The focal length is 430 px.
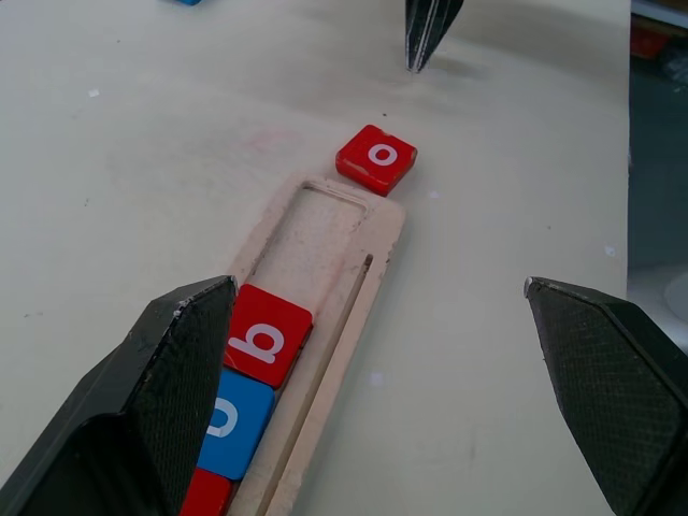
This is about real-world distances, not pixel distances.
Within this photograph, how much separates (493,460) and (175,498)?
117 mm

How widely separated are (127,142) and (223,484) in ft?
0.53

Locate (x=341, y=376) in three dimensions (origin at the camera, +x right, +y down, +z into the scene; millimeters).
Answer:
(-1, 43, 154)

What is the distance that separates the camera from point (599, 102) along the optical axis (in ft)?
0.83

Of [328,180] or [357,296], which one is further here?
[328,180]

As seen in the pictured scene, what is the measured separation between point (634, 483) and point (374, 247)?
13.0 cm

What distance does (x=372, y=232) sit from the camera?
188 mm

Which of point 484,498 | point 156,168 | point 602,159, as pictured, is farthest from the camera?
point 602,159

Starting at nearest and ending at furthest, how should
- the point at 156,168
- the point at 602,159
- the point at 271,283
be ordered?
the point at 271,283, the point at 156,168, the point at 602,159

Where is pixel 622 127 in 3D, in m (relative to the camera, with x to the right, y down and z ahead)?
(0.163, -0.077, 0.244)

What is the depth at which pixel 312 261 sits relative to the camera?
179mm

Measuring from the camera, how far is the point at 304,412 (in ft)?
0.48

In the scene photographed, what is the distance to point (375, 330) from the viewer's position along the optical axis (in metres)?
0.17

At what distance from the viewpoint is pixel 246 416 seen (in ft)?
0.46

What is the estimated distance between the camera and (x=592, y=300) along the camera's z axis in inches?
3.03

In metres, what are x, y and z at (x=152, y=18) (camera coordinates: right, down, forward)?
(-0.113, -0.142, 0.247)

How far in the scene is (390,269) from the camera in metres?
0.18

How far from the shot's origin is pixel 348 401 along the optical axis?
6.01 inches

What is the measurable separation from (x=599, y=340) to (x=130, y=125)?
8.56 inches

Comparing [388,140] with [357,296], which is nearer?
[357,296]

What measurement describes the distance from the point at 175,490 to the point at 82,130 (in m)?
0.19

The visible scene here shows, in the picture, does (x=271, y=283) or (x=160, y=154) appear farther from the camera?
(x=160, y=154)

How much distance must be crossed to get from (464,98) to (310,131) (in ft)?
0.31
